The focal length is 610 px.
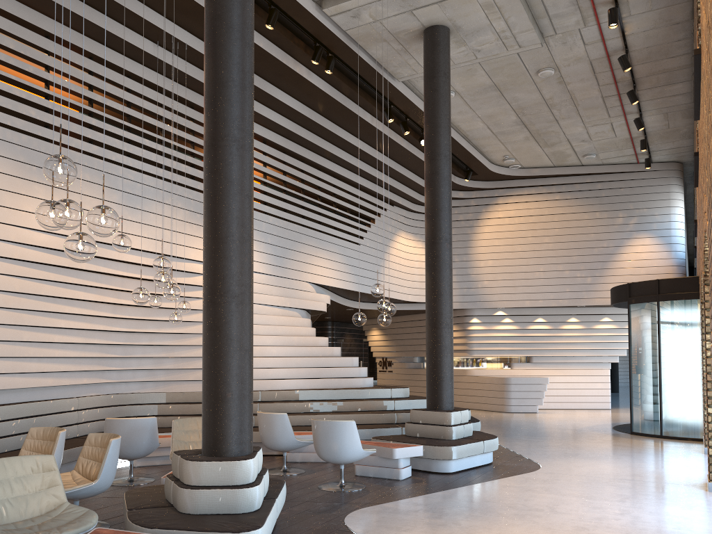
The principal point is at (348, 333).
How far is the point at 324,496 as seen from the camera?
6291mm

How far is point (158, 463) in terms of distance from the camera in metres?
8.17

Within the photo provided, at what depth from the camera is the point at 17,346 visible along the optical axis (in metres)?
6.93

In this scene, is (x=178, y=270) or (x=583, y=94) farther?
(x=583, y=94)

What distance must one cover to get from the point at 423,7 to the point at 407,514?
6.43 metres

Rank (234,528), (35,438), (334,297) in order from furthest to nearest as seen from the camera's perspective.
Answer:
(334,297), (35,438), (234,528)

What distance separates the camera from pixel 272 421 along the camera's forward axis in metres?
7.41

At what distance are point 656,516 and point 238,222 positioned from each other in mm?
4384

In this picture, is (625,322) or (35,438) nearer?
(35,438)

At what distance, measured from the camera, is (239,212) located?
4.51 metres

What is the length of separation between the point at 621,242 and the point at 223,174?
13.1 metres

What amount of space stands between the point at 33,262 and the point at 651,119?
11.5 metres

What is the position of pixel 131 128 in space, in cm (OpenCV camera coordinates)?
(-292, -275, 822)

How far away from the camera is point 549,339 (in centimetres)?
1641

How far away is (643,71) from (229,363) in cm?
929

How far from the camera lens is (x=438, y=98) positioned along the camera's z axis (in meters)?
8.41

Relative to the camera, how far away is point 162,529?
12.7ft

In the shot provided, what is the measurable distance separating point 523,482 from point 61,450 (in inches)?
191

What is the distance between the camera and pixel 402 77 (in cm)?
1004

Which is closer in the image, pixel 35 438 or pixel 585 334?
pixel 35 438

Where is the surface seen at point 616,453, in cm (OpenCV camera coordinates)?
(392, 176, 899)

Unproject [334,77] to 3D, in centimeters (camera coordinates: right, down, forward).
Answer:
(-24, -413, 990)

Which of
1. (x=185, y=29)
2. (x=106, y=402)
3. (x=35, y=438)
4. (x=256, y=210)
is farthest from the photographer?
(x=256, y=210)
